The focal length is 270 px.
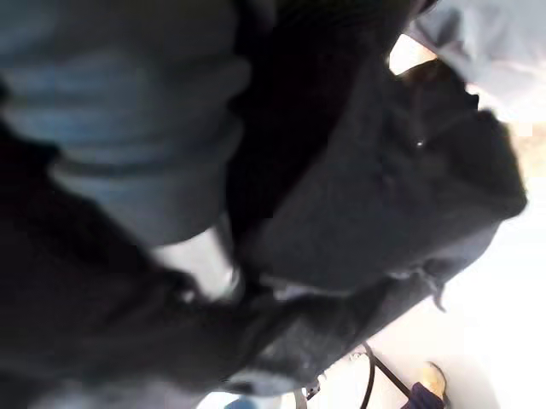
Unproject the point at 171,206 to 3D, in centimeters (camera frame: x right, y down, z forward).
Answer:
(-2.0, -0.2, 6.2)

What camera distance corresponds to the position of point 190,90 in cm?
4.9

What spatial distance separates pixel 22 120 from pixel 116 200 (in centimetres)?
2.1

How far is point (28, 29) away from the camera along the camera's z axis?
3.8cm

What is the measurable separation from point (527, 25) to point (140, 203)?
0.865 feet

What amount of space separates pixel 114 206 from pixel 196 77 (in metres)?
0.03

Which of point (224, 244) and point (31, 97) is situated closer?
point (31, 97)

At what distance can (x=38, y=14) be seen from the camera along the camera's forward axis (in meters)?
0.04

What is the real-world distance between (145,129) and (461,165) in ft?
0.31

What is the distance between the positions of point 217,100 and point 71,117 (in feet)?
0.09

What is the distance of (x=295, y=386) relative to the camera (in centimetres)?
10.6

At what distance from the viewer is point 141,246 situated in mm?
69

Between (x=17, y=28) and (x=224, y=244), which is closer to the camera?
(x=17, y=28)

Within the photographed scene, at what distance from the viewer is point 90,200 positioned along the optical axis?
63 mm

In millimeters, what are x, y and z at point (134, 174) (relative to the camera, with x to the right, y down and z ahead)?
(-26, -9, 55)

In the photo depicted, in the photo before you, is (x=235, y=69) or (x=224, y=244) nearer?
(x=235, y=69)

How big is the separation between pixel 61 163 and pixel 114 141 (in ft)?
0.04

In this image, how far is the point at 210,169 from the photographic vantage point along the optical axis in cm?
6.0

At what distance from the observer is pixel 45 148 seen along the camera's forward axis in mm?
60

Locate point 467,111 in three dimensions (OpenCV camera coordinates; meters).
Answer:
(0.076, -0.039, 0.099)

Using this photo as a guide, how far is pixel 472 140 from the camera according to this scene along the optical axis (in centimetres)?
9.1
